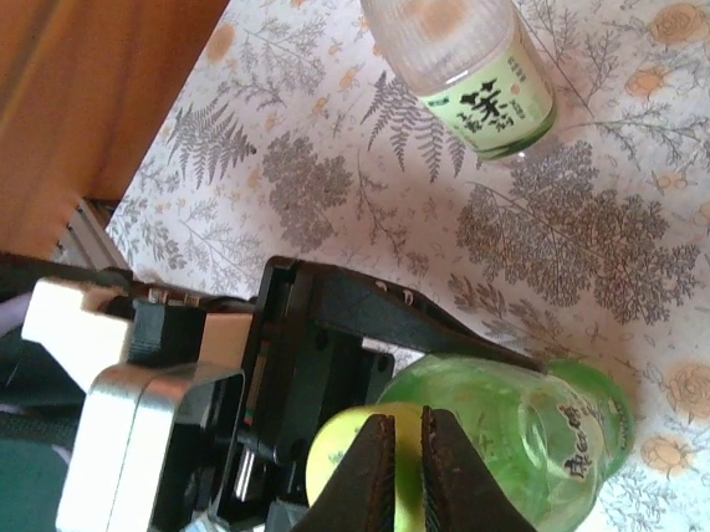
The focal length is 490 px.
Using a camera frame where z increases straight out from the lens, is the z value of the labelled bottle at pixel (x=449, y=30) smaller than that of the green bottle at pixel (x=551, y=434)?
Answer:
no
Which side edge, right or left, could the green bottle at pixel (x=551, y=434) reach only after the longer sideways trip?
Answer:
left
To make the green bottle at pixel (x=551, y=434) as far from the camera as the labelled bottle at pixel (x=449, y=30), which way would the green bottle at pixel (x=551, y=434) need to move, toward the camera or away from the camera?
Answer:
away from the camera
